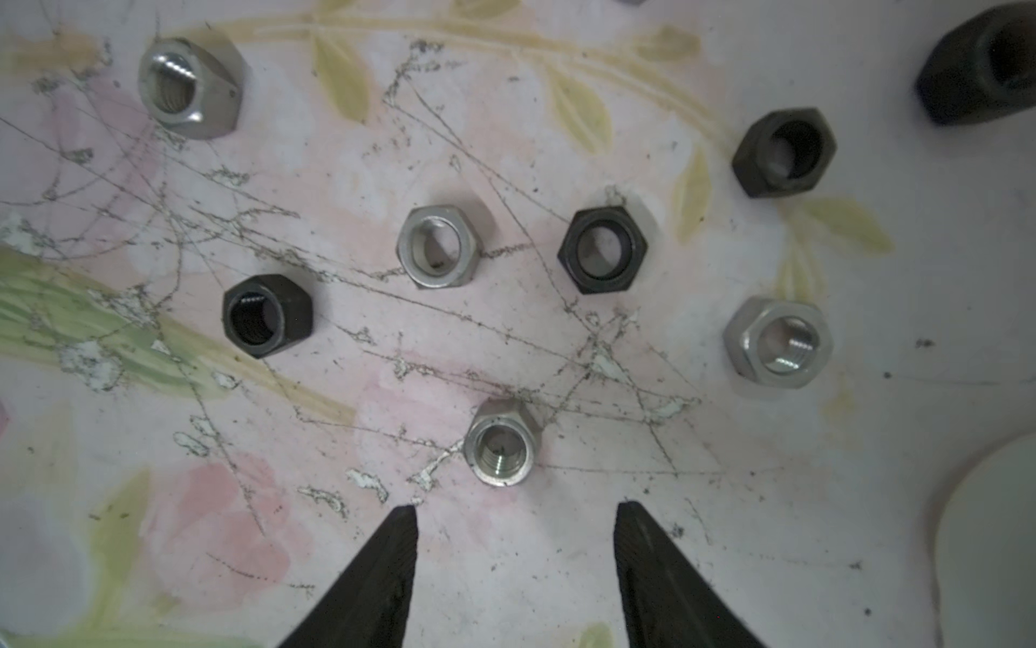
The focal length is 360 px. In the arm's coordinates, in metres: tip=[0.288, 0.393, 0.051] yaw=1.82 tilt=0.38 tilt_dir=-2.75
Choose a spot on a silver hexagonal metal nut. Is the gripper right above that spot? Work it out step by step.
Silver hexagonal metal nut: at (502, 441)
Going straight down, the gripper lands at: (518, 480)
Error right in the image ≈ -0.006 m
Error up in the image ≈ 0.009 m
Image right, in the arm's axes = (cos(yaw), sin(yaw)) = (cos(1.82), sin(1.82)) = (-0.247, 0.969)
Image up, in the arm's axes = (-sin(yaw), cos(yaw)) = (-0.969, -0.247)
Move = error right * image right + error up * image up = -0.006 * (-0.247, 0.969) + 0.009 * (-0.969, -0.247) = (-0.007, -0.008) m
New position = tip + move = (0.288, 0.393) + (-0.007, -0.008) = (0.281, 0.385) m
Length of the move = sqrt((-0.007)^2 + (-0.008)^2) = 0.011 m
Lined up (within 0.02 m)? 0.011 < 0.02, so yes
